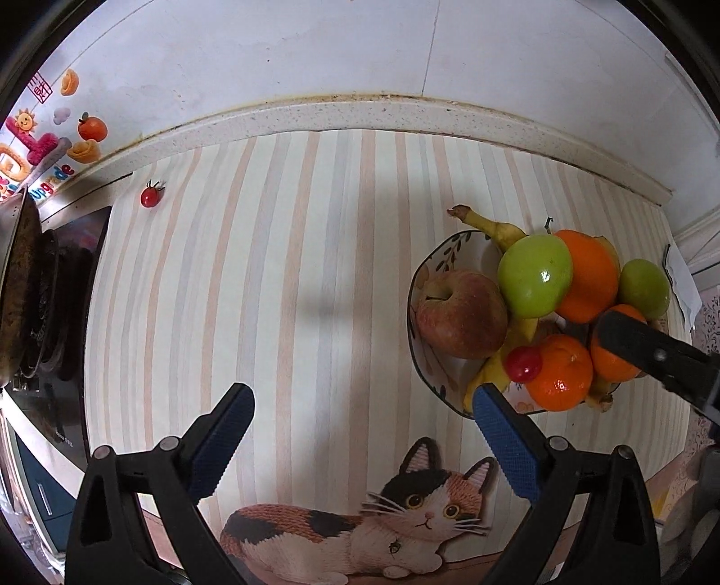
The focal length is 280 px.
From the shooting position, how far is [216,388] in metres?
0.22

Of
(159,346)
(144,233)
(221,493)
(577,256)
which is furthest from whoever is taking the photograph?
(144,233)

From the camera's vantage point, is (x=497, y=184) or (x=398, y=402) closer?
(x=398, y=402)

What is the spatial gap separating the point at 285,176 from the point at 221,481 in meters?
0.32

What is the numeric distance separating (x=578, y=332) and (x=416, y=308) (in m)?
0.18

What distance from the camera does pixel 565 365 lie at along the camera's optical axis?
0.16 metres

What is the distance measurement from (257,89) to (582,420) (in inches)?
20.04

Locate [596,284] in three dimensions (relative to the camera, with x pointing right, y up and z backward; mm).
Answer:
(184, 16, -158)

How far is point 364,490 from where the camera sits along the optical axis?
0.20m

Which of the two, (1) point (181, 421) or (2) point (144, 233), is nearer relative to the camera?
(1) point (181, 421)

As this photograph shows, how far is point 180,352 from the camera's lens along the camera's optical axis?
22.7cm

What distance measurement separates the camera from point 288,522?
19.2cm

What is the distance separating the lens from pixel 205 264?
246 millimetres

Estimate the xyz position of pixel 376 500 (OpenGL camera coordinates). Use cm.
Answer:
(1.3, -17.2, -19.9)

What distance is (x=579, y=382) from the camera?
0.517ft

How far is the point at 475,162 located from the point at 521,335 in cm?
20.6

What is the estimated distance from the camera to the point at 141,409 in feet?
0.70
